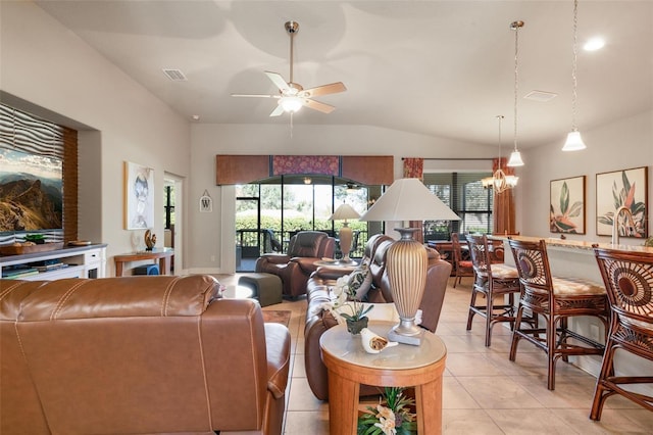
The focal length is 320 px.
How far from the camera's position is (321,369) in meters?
2.12

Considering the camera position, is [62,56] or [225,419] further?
[62,56]

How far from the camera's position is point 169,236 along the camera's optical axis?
7770mm

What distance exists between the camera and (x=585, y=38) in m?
3.20

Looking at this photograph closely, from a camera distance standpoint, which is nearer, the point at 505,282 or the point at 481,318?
the point at 505,282

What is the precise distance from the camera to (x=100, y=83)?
4.03 metres

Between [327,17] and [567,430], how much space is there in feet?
12.4

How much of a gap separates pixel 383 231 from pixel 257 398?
21.4ft

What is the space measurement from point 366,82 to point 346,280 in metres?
3.79

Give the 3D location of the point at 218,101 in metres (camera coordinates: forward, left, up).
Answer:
(5.67, 1.90, 2.04)

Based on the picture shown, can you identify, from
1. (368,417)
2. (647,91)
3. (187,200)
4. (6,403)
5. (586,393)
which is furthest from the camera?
(187,200)

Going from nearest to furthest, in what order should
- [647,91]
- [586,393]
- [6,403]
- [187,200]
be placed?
[6,403], [586,393], [647,91], [187,200]

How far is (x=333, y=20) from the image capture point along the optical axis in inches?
129

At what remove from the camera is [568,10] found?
2.88 m

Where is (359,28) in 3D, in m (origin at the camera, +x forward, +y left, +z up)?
(3.36, -0.35, 1.98)

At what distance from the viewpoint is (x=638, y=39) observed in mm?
3158

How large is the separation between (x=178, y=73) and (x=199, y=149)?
8.99 ft

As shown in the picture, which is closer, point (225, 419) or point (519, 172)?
point (225, 419)

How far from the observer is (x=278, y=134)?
23.5ft

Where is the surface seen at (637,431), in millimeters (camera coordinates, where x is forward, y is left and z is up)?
(1886, -1821, -1253)

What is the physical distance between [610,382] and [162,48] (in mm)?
5161

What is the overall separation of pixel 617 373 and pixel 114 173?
5.62m

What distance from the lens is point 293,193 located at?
743 centimetres
